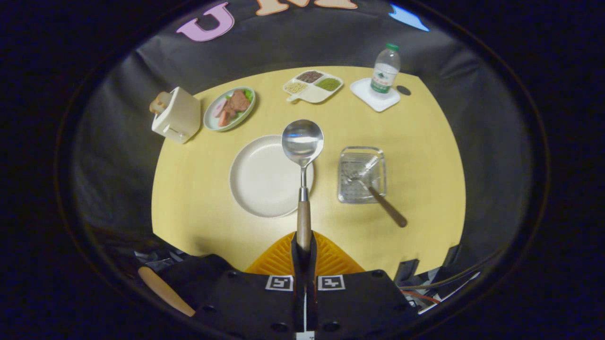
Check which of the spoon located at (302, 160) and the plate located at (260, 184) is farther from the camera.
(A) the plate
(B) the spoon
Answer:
A
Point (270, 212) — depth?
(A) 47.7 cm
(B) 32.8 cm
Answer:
B
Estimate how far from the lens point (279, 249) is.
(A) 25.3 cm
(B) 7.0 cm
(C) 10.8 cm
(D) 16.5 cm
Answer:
C
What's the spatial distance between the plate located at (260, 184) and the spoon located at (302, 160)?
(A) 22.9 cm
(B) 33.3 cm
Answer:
A
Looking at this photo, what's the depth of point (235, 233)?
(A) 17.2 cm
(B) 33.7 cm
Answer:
B
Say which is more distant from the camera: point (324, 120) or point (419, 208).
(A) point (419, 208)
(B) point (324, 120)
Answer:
B
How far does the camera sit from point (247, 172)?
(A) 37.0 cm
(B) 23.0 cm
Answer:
A
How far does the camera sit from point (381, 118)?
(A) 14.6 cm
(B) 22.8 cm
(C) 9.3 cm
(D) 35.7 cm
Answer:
D
